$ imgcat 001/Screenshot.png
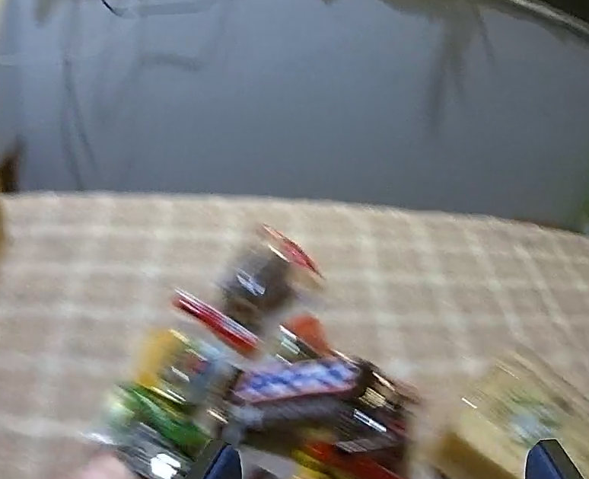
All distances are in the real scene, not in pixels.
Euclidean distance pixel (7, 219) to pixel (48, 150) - 49.9 cm
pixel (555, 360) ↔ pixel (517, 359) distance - 7.2 cm
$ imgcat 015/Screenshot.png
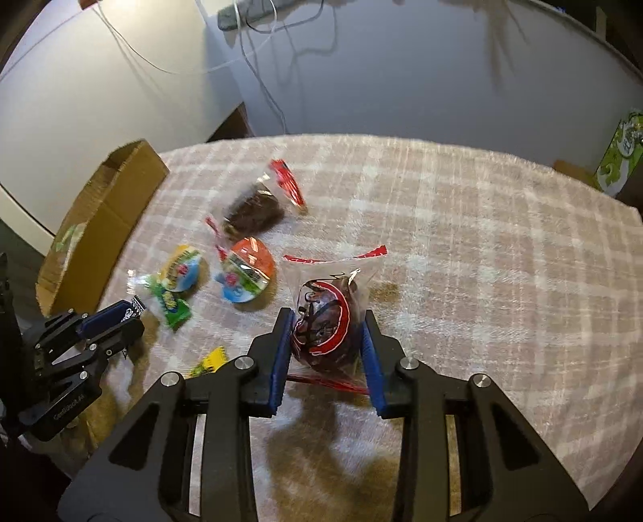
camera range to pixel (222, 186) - 23.0 cm
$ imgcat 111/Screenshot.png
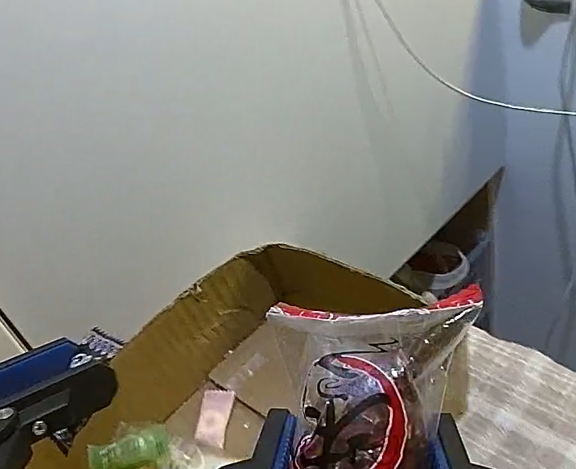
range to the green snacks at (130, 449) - 23.2 cm
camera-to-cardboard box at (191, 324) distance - 32.3 cm
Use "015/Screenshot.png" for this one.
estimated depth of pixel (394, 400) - 6.4 cm
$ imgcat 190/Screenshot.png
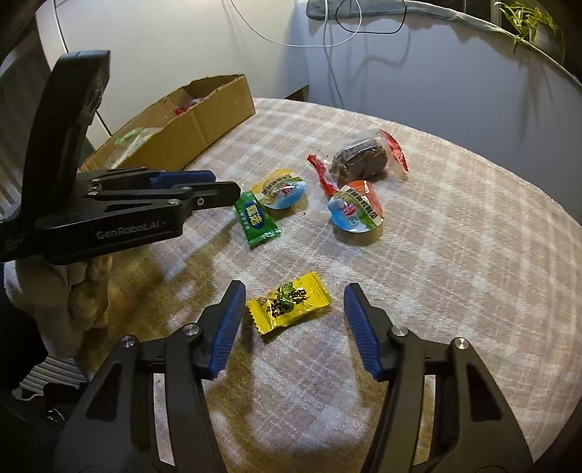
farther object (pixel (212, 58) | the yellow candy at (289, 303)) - Pixel (212, 58)
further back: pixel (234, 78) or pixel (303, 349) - Pixel (234, 78)
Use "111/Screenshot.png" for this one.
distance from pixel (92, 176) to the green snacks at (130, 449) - 16.9 cm
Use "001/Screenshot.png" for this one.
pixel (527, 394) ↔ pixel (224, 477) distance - 17.3 cm
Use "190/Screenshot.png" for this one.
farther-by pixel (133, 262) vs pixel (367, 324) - 8.9 cm
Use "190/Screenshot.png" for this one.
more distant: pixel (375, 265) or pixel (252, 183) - Pixel (252, 183)
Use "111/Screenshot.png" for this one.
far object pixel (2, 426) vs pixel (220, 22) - Pixel (220, 22)
